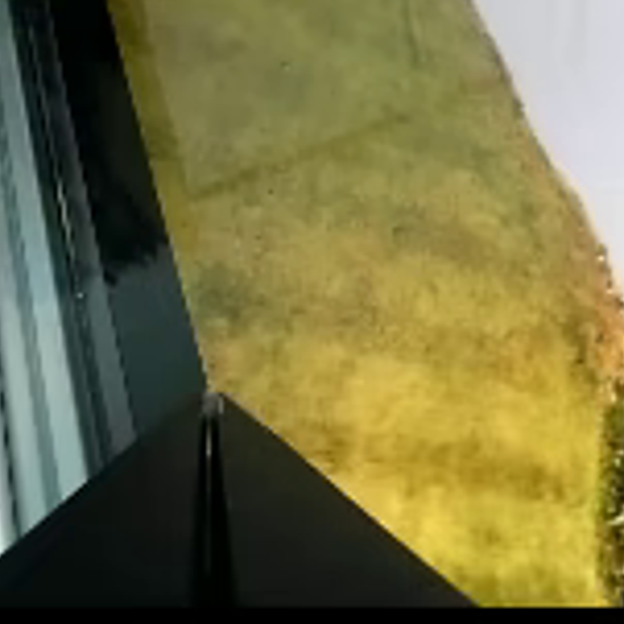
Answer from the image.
Q1. Is the spot at 68,72 nearer to the point the photo was taken from than the spot at 2,419? Answer yes or no.
A1. no

Q2. How far apart, point to point, are the spot at 68,72 and the spot at 2,419? Reply in plain English.
A2. approx 266 mm

Q3. Can you tell how much farther the camera is from the spot at 2,200 than from the spot at 593,225? Reply in plain English.
A3. Estimated 99 mm.

Q4. I'd like the distance from the camera to the spot at 92,154. Reply in plain English.
A4. The spot at 92,154 sits about 577 mm away.

